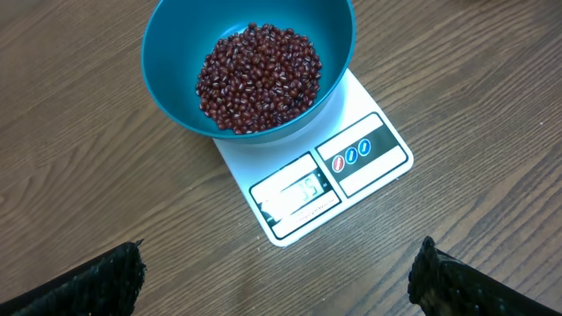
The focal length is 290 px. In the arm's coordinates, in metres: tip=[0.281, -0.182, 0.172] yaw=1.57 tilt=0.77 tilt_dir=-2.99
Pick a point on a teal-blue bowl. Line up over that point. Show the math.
Teal-blue bowl: at (190, 23)
Going straight down, the gripper lands at: (308, 253)
Offset right in the image ≈ -0.101 m
Offset up in the image ≈ 0.200 m
Image right, in the arm's axes = (cos(yaw), sin(yaw)) = (cos(1.57), sin(1.57)) = (0.001, 1.000)
Image up, in the arm's axes = (-sin(yaw), cos(yaw)) = (-1.000, 0.001)
Move = offset right × image right + offset up × image up = -0.101 × (0.001, 1.000) + 0.200 × (-1.000, 0.001) = (-0.200, -0.101) m
Goal = tip + move = (0.281, -0.182) + (-0.200, -0.101) = (0.081, -0.283) m
Distance to move = √((-0.200)² + (-0.101)²) = 0.224 m
Already lined up (within 0.02 m)? 0.224 ≥ 0.02, so no
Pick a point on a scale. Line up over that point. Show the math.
Scale: at (305, 175)
Going straight down, the gripper lands at: (308, 253)
Offset right in the image ≈ -0.001 m
Offset up in the image ≈ 0.069 m
Image right, in the arm's axes = (cos(yaw), sin(yaw)) = (cos(1.57), sin(1.57)) = (0.001, 1.000)
Image up, in the arm's axes = (-sin(yaw), cos(yaw)) = (-1.000, 0.001)
Move = offset right × image right + offset up × image up = -0.001 × (0.001, 1.000) + 0.069 × (-1.000, 0.001) = (-0.069, -0.001) m
Goal = tip + move = (0.281, -0.182) + (-0.069, -0.001) = (0.212, -0.183) m
Distance to move = √((-0.069)² + (-0.001)²) = 0.069 m
Already lined up (within 0.02 m)? 0.069 ≥ 0.02, so no
